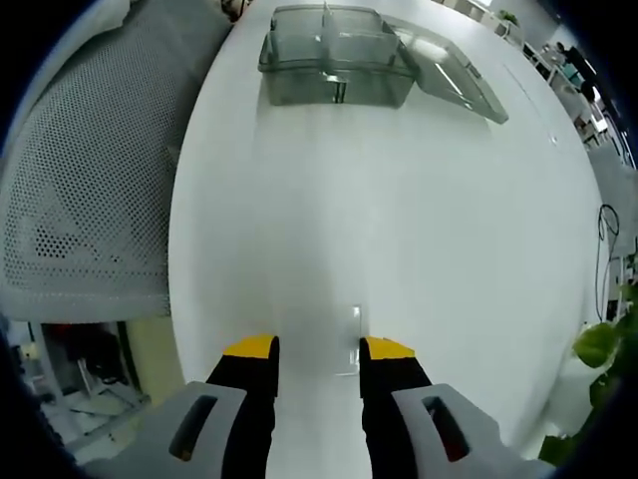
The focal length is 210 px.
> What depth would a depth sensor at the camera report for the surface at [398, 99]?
Close to 0.133 metres.
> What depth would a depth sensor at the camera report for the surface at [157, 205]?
Close to 0.128 metres.
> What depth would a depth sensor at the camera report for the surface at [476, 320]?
Close to 0.120 metres.
